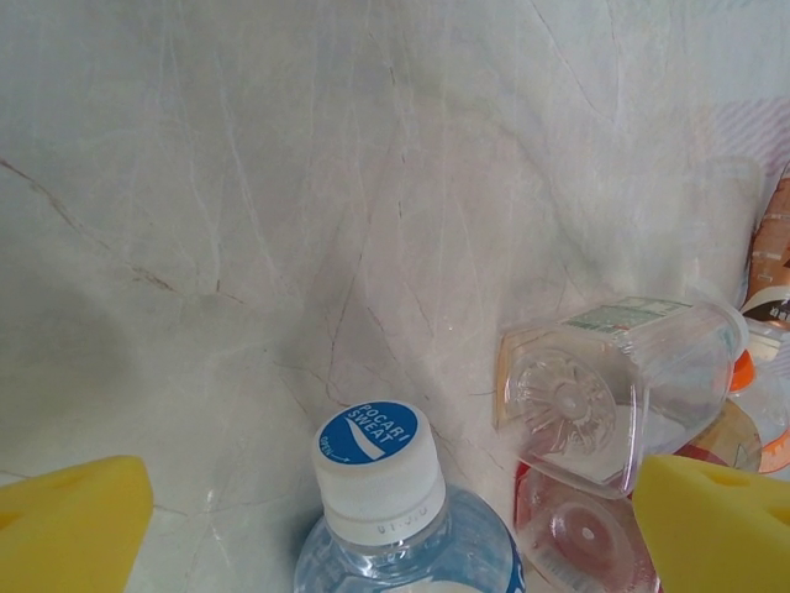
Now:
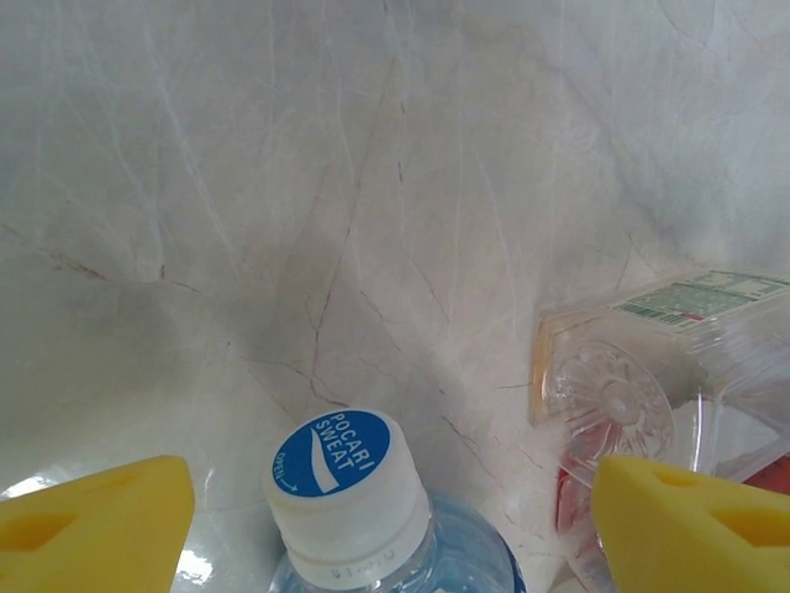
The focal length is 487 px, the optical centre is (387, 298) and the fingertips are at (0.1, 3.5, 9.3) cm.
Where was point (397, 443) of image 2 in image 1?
[423, 422]
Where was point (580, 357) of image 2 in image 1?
[537, 364]
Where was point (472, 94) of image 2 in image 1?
[452, 150]
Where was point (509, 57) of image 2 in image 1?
[478, 123]
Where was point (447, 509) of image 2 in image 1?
[453, 487]
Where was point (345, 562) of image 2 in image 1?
[388, 519]
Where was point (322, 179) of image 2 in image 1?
[343, 213]
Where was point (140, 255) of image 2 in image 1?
[201, 270]
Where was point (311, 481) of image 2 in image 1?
[360, 452]
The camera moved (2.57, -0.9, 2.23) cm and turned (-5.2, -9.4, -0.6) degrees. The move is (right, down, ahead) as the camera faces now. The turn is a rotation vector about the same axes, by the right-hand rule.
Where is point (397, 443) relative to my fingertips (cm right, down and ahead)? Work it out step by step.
Same point in image 1: (423, 422)
Lens distortion: small
With the camera's turn undone = (423, 422) rotated by (5.2, 9.4, 0.6) degrees = (503, 379)
Disparity in x = 503 - 397 = 106 px
Pixels from centre = 503 - 387 = 116 px
Depth = (focal length * move right - pixels from centre * move ahead) / disparity = (487 * 2.57 - 116 * 2.23) / 106 = (1251.59 - 258.68) / 106 = 992.91 / 106 = 9.4 cm
Right of the camera = (x - centre x) * depth / focal length = (397 - 387) * 9.4 / 487 = 0.2 cm
Down from the camera = (y - centre y) * depth / focal length = (443 - 298) * 9.4 / 487 = 2.8 cm
From the fingertips = (right, down, depth) - fingertips = (0.2, 2.8, 9.4) - (0.1, 3.5, 9.3) = (0.1, -0.7, 0.1) cm
Between the fingers? yes
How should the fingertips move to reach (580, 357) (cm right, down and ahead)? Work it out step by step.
Same point in image 1: (537, 364)
Lens distortion: small
With the camera's turn undone = (537, 364) rotated by (5.2, 9.4, 0.6) degrees = (628, 324)
Disparity in x = 628 - 580 = 48 px
Pixels from centre = 628 - 387 = 241 px
Depth = (focal length * move right - pixels from centre * move ahead) / disparity = (487 * 2.57 - 241 * 2.23) / 48 = (1251.59 - 537.43) / 48 = 714.16 / 48 = 14.9 cm
Right of the camera = (x - centre x) * depth / focal length = (580 - 387) * 14.9 / 487 = 5.9 cm
Down from the camera = (y - centre y) * depth / focal length = (357 - 298) * 14.9 / 487 = 1.8 cm
From the fingertips = (right, down, depth) - fingertips = (5.9, 1.8, 14.9) - (0.1, 3.5, 9.3) = (5.8, -1.7, 5.6) cm
Between the fingers? no
